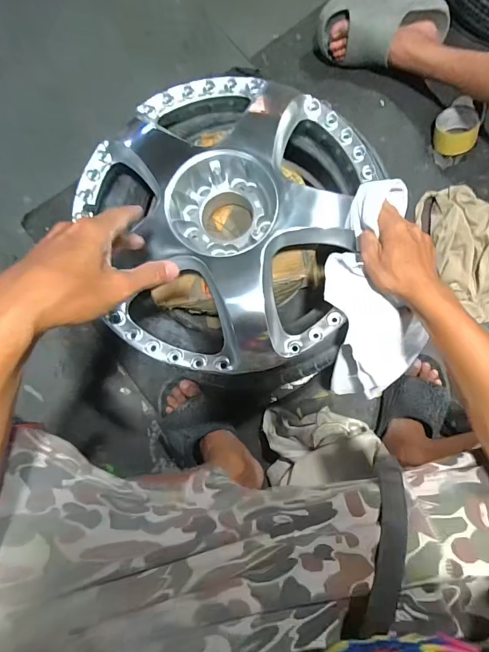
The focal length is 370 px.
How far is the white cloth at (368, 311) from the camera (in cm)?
50.7
